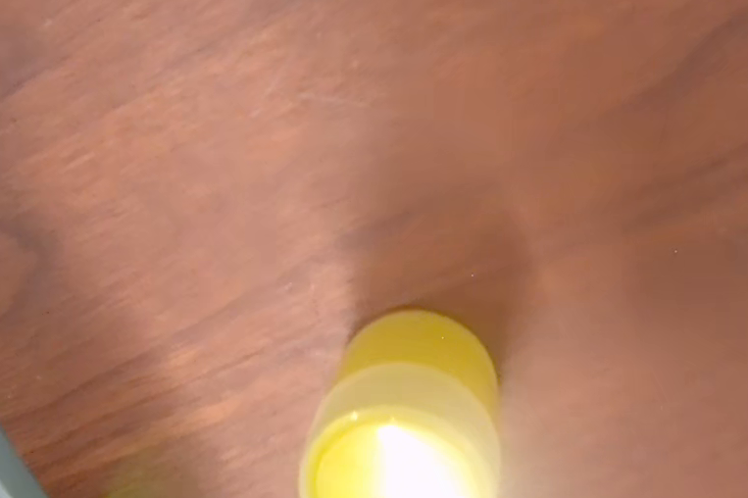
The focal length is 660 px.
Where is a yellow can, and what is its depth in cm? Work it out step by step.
Pixel: (403, 454)
Endpoints: (311, 436), (501, 451)
Apparent size = sqrt((501 - 311)^2 + (451 - 436)^2) = 191 px
Real size ≈ 3.1 cm
Depth = focal length * real size / apparent size = 660 * 3.1 / 191 = 10.7 cm
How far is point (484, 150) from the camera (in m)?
0.119
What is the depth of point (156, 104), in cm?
12.4
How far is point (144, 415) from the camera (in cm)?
14.9
